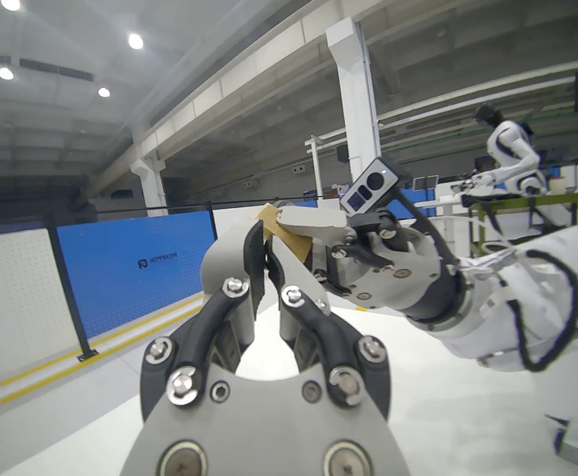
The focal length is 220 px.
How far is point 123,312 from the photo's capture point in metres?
1.84

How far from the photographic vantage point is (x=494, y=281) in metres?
0.15

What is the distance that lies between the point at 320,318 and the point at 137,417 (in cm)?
45.8

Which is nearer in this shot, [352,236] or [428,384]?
[352,236]

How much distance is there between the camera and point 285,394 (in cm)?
6.0

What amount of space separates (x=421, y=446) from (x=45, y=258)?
7.065 ft

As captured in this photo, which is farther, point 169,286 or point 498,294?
point 169,286

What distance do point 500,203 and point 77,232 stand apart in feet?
9.71

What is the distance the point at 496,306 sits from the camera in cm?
15.3

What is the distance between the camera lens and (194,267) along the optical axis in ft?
7.97

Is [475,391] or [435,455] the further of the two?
[475,391]

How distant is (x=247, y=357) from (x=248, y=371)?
1.76 inches

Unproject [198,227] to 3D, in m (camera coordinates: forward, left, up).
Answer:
(2.488, 0.873, 0.154)

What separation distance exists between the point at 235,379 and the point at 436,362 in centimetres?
47.7

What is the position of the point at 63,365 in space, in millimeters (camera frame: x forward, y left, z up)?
(1432, 1520, -904)

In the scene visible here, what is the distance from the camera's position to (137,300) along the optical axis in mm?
1930

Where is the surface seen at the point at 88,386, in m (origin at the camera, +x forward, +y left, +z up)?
(1.258, 1.165, -0.917)

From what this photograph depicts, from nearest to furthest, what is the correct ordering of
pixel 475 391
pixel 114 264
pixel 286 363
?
pixel 475 391 → pixel 286 363 → pixel 114 264

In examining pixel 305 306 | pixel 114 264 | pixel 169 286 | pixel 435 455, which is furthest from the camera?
pixel 169 286

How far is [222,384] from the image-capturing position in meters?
0.06

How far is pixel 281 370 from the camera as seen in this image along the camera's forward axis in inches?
16.59

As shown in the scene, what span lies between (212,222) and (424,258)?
2654mm

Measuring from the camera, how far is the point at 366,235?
14.4 cm
